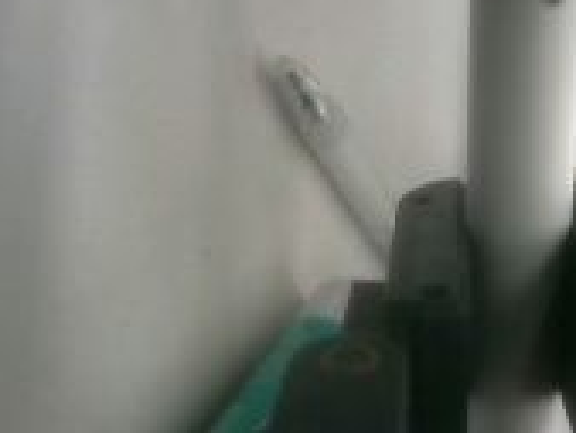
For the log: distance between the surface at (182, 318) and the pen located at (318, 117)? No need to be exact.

Around 6 centimeters.

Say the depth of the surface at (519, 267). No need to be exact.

Around 9 centimeters.

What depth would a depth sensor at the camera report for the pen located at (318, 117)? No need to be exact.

Around 17 centimeters.

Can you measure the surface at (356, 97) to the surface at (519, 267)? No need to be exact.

Around 12 centimeters.

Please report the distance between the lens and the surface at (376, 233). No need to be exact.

Around 20 centimeters.

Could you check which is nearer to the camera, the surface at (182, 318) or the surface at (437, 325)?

The surface at (437, 325).

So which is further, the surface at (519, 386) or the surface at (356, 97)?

The surface at (356, 97).

